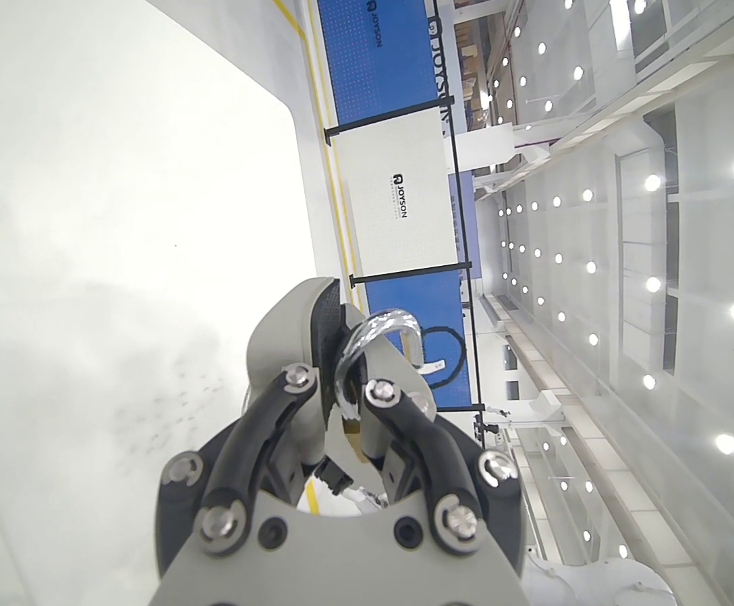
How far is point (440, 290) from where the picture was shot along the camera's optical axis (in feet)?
9.907

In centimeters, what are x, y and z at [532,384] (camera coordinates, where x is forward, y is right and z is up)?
(662.2, 335.9, -164.9)

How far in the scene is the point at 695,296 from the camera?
3.742 m

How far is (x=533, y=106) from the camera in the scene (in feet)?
18.867

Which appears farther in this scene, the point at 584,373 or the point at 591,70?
the point at 584,373

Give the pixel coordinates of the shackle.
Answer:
(379,326)

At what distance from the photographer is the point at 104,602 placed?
20.4cm

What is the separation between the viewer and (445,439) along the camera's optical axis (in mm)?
81

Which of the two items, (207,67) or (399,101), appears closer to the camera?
(207,67)

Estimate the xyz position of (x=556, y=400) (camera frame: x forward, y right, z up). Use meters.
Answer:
(5.970, 3.485, -1.789)

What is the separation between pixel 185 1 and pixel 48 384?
1875 millimetres

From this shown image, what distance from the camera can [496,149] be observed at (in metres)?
5.065

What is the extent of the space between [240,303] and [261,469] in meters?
0.365

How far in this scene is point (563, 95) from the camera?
500.4 cm

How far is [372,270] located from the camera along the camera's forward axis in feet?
10.337

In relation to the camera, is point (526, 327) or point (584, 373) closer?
point (584, 373)

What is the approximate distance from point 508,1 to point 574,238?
4.308 metres

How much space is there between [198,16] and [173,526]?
6.688 feet
